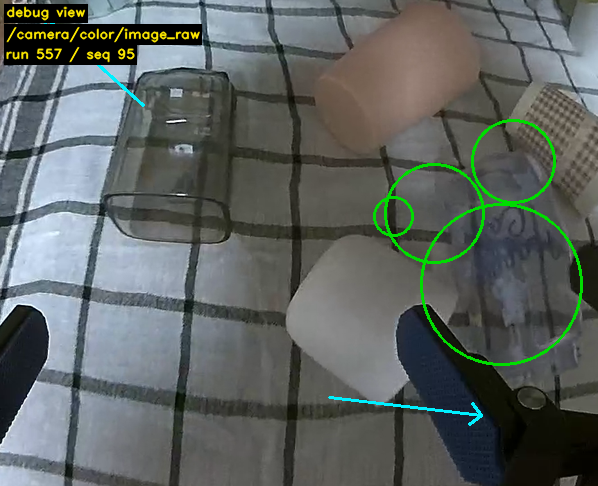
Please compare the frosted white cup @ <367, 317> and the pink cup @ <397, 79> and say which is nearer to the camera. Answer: frosted white cup
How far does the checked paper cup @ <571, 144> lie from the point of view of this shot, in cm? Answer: 25.3
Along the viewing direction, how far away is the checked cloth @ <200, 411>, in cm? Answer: 21.4
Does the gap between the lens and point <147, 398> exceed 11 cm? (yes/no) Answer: Yes
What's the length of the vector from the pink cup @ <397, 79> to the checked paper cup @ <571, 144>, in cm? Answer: 13.9
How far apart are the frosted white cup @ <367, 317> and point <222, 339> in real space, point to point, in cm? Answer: 8.8
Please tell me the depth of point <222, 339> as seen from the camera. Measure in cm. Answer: 23.0
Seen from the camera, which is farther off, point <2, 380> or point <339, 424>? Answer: point <339, 424>
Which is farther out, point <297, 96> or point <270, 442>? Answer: point <297, 96>
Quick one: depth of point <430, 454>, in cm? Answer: 21.8
